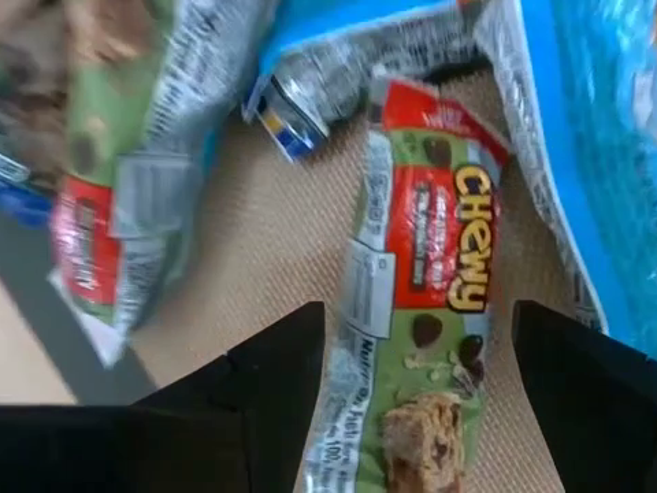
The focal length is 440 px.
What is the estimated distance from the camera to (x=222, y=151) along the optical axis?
0.131 metres

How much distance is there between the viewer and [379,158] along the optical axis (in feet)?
0.316

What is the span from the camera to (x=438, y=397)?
100 millimetres

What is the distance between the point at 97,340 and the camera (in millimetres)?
122

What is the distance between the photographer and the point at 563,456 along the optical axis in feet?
0.284

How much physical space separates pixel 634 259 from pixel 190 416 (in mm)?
87

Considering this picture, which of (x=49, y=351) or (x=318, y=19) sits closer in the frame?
(x=318, y=19)

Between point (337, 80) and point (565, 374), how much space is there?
79 millimetres

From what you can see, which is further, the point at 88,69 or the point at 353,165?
the point at 353,165

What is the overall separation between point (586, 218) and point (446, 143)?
0.110ft

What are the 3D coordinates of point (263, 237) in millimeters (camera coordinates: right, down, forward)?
(-18, -2, 130)

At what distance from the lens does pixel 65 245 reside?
0.110m

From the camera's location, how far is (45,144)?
0.393 feet

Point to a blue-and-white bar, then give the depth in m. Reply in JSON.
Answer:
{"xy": [628, 192], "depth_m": 0.084}

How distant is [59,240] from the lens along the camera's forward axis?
0.110 m

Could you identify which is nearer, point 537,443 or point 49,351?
point 537,443

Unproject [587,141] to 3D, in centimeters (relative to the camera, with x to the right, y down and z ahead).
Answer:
(5.2, -2.1, 8.4)

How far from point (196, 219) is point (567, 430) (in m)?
0.109
